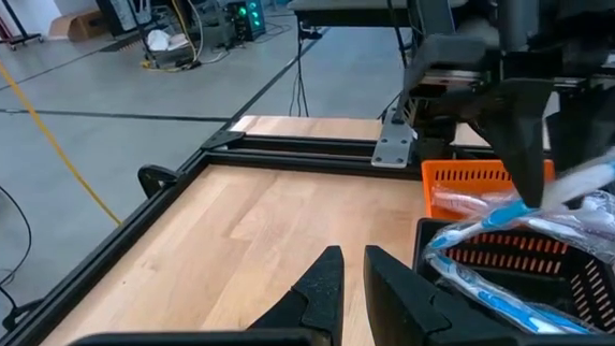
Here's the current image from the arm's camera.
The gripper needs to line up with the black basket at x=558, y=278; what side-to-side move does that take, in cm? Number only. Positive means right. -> 21.9
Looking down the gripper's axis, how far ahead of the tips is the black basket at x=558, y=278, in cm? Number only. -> 18.6
